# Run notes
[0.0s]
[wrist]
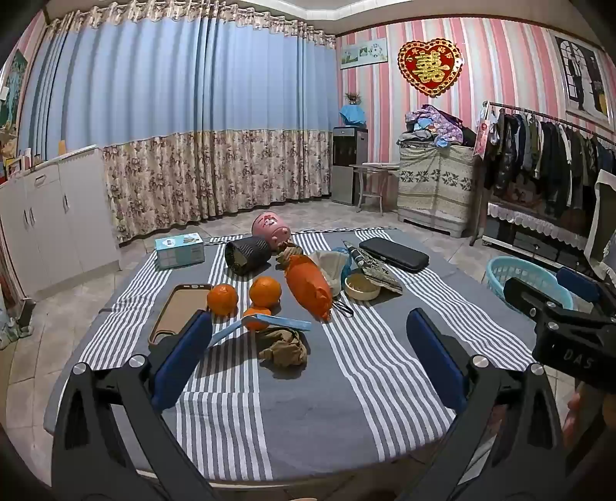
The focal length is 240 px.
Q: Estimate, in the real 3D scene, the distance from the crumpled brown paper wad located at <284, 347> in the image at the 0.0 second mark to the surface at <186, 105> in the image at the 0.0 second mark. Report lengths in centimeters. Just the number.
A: 244.1
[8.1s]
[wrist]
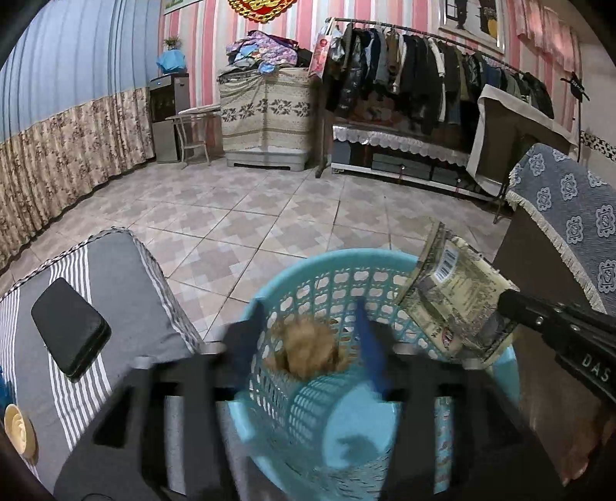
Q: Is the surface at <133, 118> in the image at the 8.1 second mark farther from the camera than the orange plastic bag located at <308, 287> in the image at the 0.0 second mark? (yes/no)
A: Yes.
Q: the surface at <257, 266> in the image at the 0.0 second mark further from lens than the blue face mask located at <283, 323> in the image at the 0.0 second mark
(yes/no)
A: Yes.
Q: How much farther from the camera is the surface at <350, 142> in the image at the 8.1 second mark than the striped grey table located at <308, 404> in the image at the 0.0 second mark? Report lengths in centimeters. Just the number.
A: 155.1
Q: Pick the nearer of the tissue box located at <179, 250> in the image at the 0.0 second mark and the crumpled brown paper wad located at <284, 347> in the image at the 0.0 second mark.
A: crumpled brown paper wad
